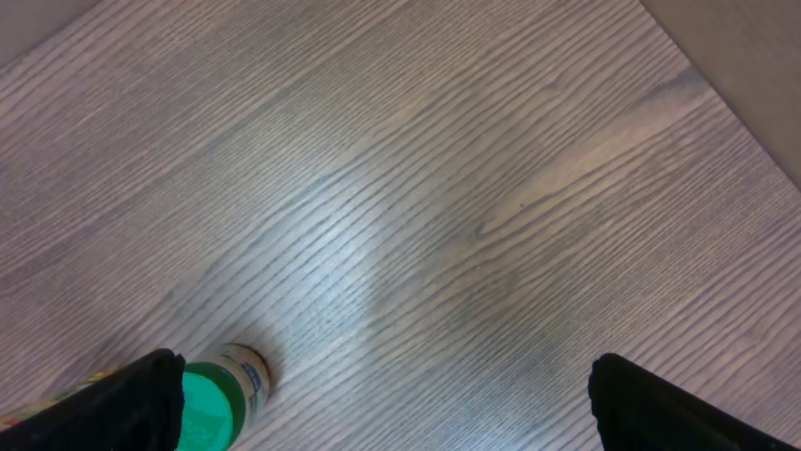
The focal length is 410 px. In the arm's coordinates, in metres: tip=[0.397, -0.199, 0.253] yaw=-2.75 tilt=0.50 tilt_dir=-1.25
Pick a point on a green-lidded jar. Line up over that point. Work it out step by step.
Green-lidded jar: at (227, 377)
Spot straight below the gripper: (386, 285)
Error right in the picture ≈ -0.109 m
Error up in the picture ≈ -0.058 m
Picture right, in the arm's axes = (cos(yaw), sin(yaw)) = (cos(-2.75), sin(-2.75)) = (-0.924, -0.382)
Picture up, in the arm's axes = (-sin(yaw), cos(yaw)) = (0.382, -0.924)
Move = error right × picture right + error up × picture up = -0.109 × (-0.924, -0.382) + (-0.058) × (0.382, -0.924) = (0.079, 0.095) m
New position = tip + move = (0.397, -0.199) + (0.079, 0.095) = (0.476, -0.104) m
Distance to move = √(0.079² + 0.095²) = 0.124 m
Lined up before the move (within 0.02 m)? 0.124 ≥ 0.02, so no
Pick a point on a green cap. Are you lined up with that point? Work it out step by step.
Green cap: at (207, 424)
Spot straight below the gripper: (386, 285)
Error right in the picture ≈ -0.118 m
Error up in the picture ≈ -0.083 m
Picture right, in the arm's axes = (cos(yaw), sin(yaw)) = (cos(-2.75), sin(-2.75)) = (-0.924, -0.382)
Picture up, in the arm's axes = (-sin(yaw), cos(yaw)) = (0.382, -0.924)
Move = error right × picture right + error up × picture up = -0.118 × (-0.924, -0.382) + (-0.083) × (0.382, -0.924) = (0.077, 0.122) m
New position = tip + move = (0.397, -0.199) + (0.077, 0.122) = (0.474, -0.077) m
Distance to move = √(0.077² + 0.122²) = 0.144 m
Lined up (within 0.02 m)? 0.144 ≥ 0.02, so no
